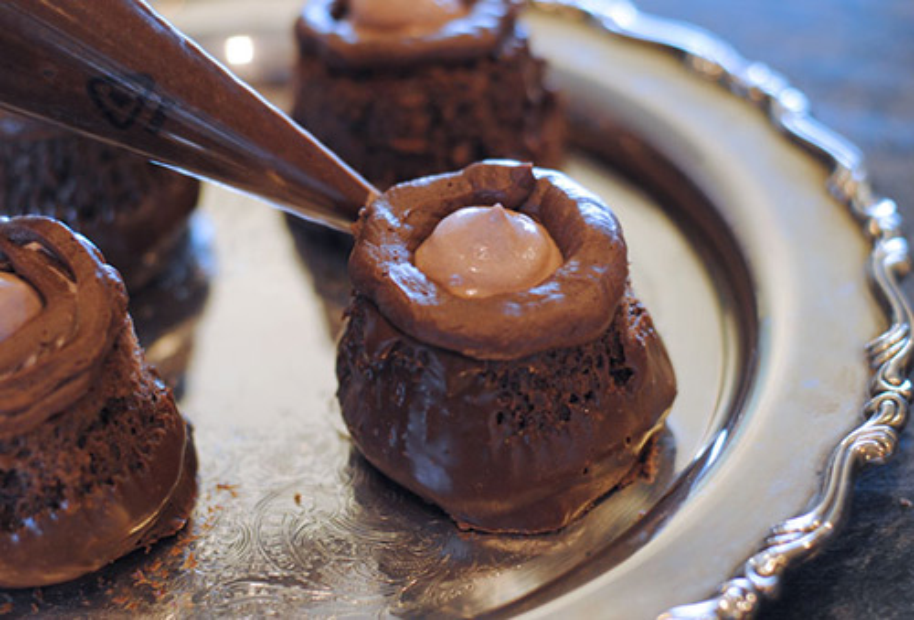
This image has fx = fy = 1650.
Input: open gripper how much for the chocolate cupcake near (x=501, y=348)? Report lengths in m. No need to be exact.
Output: Around 0.06 m
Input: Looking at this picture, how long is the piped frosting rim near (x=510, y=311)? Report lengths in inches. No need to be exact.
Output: Around 2 in
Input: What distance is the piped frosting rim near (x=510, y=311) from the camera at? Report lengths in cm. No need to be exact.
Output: Around 29 cm
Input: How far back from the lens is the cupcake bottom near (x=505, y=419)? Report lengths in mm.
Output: Around 299 mm
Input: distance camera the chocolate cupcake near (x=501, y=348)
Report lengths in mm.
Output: Around 289 mm
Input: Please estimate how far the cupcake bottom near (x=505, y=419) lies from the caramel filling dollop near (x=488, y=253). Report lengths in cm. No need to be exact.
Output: Around 3 cm
